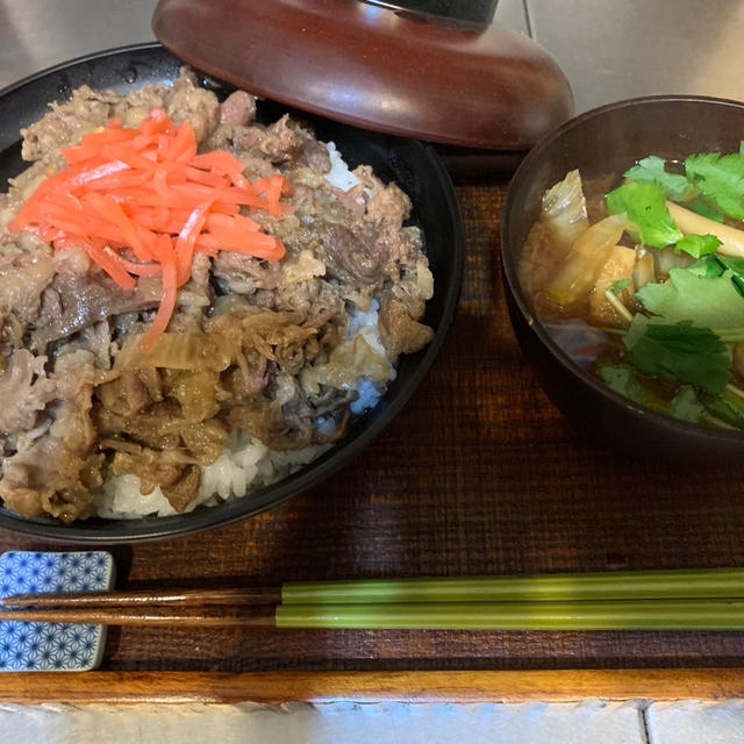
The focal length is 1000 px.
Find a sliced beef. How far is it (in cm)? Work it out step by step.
Pixel: (87, 305)
Edges: (36, 324), (158, 286)
Size in the image = √((158 − 36)² + (324 − 286)²) = 128 px
Real size ≈ 4.5 cm
Depth = focal length × real size ÷ size in the image = 1000 × 4.5 ÷ 128 = 35.2 cm
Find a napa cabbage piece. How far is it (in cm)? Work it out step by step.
Pixel: (586, 260)
Edges: (556, 301), (622, 213)
Size in the image = √((622 − 556)² + (301 − 213)²) = 110 px
Real size ≈ 4.0 cm
Depth = focal length × real size ÷ size in the image = 1000 × 4.0 ÷ 110 = 36.4 cm
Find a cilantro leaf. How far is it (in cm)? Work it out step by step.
Pixel: (679, 352)
Edges: (626, 334), (730, 373)
Size in the image = √((730 − 626)² + (373 − 334)²) = 111 px
Real size ≈ 3.7 cm
Depth = focal length × real size ÷ size in the image = 1000 × 3.7 ÷ 111 = 33.3 cm
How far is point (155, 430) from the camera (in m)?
0.34
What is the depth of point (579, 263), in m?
0.36
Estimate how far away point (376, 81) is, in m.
0.38
